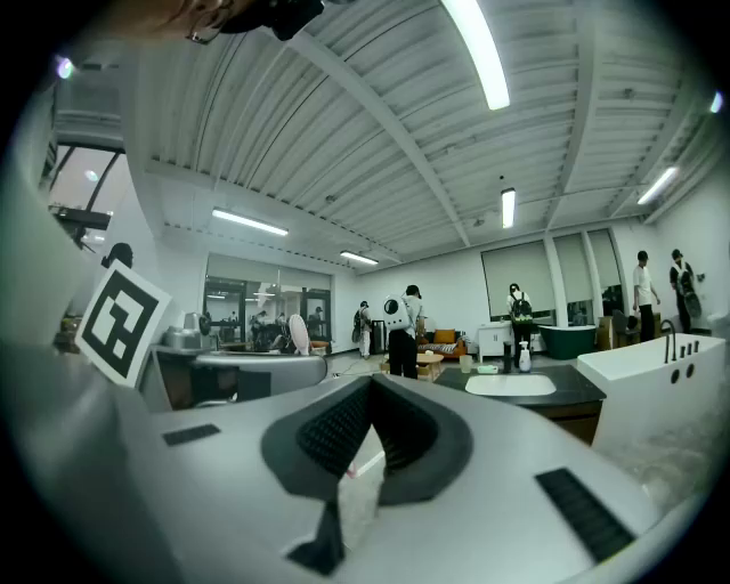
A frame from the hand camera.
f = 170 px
Farther one, the surface at 335,332 or the surface at 397,160? Reply in plain English.
Seen from the camera, of the surface at 335,332 and the surface at 397,160 the further one is the surface at 335,332.
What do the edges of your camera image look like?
Dark and rounded, like a fisheye view
checking depth order, the surface at 329,173 or the surface at 440,261 nearer the camera? Reply in plain English.
Of the two, the surface at 329,173 and the surface at 440,261, the one nearest the camera is the surface at 329,173.
Is it the case that the point at 464,363 is closer to the camera than the surface at 439,228?
yes
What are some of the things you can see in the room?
People, bathtubs, a sink, ceiling lights, windows, a black-and-white marker
What's the range from the camera to the surface at 381,337, in feet? Reply in plain English.
From the lens, the surface at 381,337 is about 17.3 ft away.
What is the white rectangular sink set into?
A dark countertop
